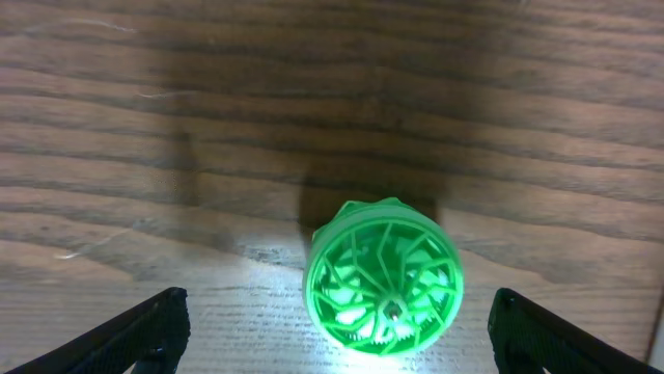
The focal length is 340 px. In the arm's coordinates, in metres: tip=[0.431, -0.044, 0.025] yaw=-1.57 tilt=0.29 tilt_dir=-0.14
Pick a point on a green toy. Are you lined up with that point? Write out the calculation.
Green toy: at (384, 282)
Spot straight below the gripper: (330, 293)
Gap right in the picture ≈ 0.016 m
Gap up in the picture ≈ 0.006 m
Picture right, in the arm's axes = (cos(yaw), sin(yaw)) = (cos(-1.57), sin(-1.57)) = (0.001, -1.000)
Picture up, in the arm's axes = (-sin(yaw), cos(yaw)) = (1.000, 0.001)
Move = gap right × picture right + gap up × picture up = 0.016 × (0.001, -1.000) + 0.006 × (1.000, 0.001) = (0.006, -0.016) m
New position = tip + move = (0.431, -0.044) + (0.006, -0.016) = (0.437, -0.060) m
Distance to move = √(0.006² + (-0.016)²) = 0.017 m
Lined up (within 0.02 m)? 0.017 < 0.02, so yes
